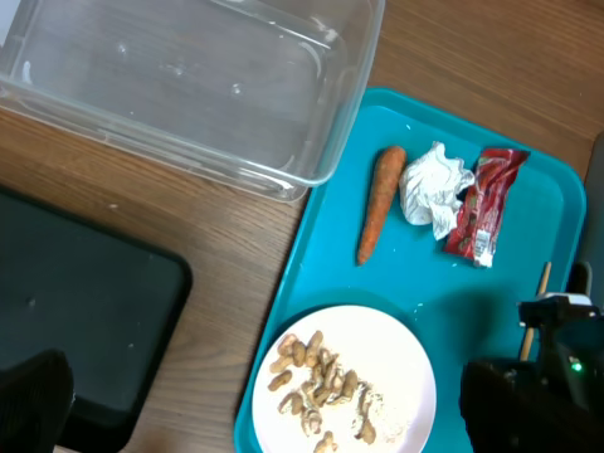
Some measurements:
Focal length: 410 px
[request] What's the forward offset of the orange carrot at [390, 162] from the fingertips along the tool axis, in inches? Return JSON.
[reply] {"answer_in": 12.8}
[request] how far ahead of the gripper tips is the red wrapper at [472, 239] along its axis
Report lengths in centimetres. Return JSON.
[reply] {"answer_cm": 30.2}
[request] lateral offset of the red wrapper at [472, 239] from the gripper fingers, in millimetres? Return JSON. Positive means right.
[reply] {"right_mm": 211}
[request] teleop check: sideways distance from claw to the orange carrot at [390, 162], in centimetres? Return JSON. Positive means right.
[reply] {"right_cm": 12.3}
